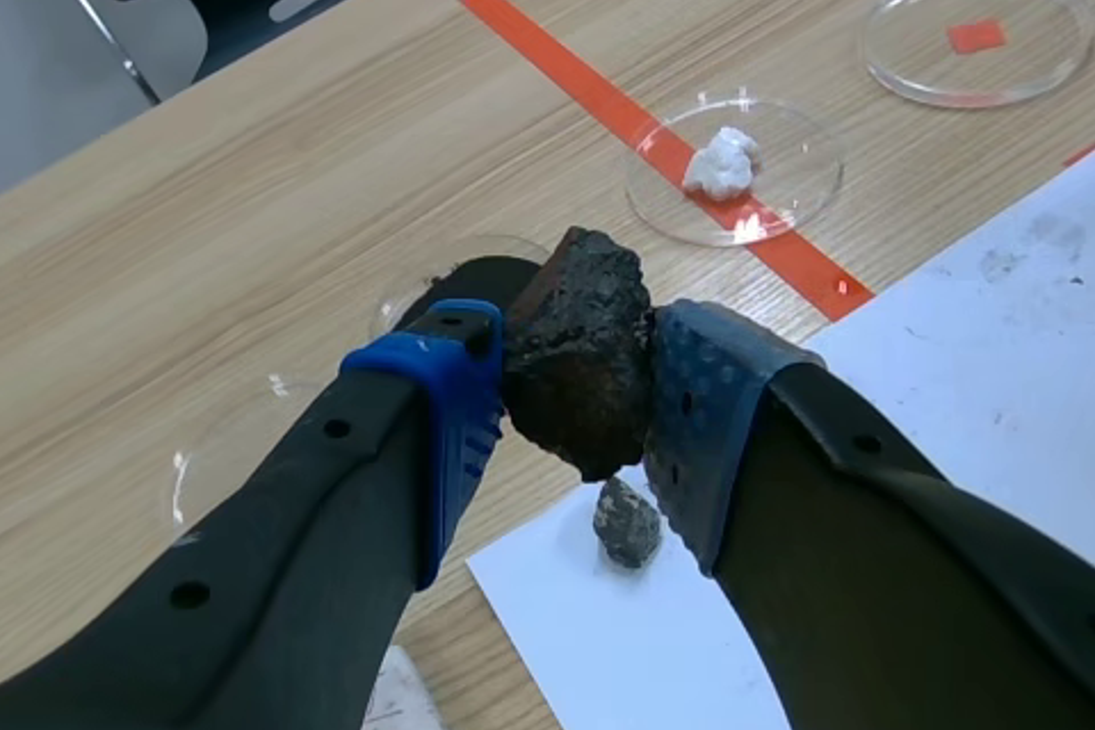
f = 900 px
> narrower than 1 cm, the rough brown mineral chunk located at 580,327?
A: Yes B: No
B: No
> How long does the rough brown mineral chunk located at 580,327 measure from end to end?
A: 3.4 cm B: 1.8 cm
A: 3.4 cm
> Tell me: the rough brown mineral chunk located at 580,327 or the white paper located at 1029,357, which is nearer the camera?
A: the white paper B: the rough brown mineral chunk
B: the rough brown mineral chunk
